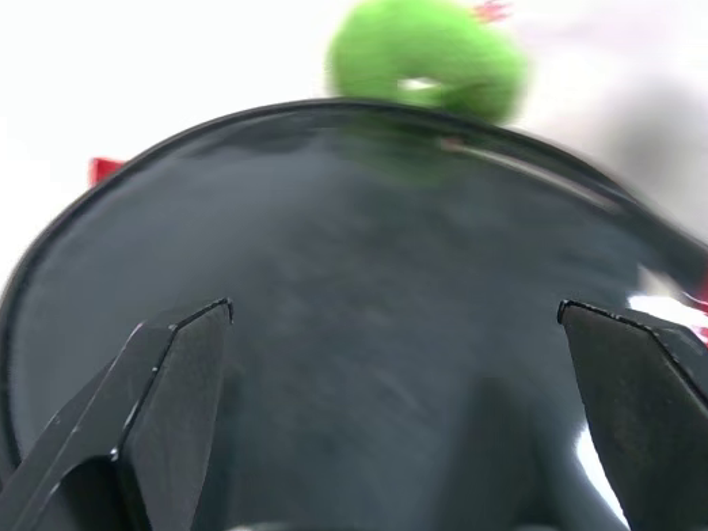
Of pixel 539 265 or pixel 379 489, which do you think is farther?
pixel 539 265

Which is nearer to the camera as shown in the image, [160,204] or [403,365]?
[403,365]

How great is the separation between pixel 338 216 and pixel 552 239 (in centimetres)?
6.2

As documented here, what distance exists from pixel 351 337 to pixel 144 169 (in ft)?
0.28

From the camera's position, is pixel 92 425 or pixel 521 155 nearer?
pixel 92 425

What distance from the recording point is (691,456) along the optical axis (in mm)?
66

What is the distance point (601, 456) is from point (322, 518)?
50 millimetres

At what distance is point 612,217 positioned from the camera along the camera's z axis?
0.525ft

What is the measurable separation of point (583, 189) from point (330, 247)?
0.276 feet

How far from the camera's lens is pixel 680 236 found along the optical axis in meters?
0.15

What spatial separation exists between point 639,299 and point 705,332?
17mm

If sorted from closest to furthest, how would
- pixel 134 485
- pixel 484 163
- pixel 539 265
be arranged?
pixel 134 485 < pixel 539 265 < pixel 484 163

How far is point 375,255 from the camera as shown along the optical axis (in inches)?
5.66

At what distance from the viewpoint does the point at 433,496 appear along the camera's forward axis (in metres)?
0.10

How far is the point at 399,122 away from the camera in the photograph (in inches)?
7.33

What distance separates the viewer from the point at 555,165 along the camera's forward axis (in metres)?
0.17

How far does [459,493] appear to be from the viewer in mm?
101

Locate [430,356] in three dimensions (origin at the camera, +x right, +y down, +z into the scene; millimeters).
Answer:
(17, 21, 123)

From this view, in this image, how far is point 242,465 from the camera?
0.10 meters

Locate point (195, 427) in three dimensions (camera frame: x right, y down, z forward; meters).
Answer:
(-0.024, 0.024, 0.080)

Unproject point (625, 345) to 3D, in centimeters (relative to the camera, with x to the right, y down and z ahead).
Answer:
(4.2, 1.2, 8.3)

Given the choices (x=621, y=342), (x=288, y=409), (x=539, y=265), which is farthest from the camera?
(x=539, y=265)

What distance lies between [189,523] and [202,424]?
0.050 ft
